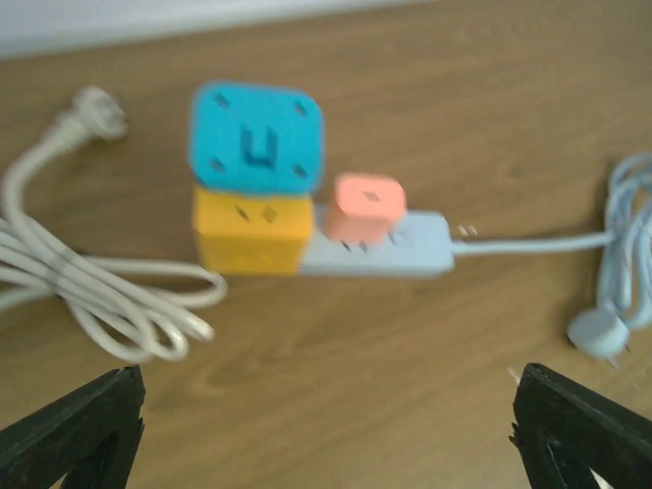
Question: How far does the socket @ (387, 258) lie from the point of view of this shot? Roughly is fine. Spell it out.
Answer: eleven inches

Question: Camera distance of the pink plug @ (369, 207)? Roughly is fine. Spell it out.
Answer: nine inches

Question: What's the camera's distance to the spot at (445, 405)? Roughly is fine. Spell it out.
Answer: eleven inches

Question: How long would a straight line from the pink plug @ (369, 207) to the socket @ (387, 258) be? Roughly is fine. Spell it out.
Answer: two inches

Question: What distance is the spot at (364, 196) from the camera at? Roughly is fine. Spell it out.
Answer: ten inches

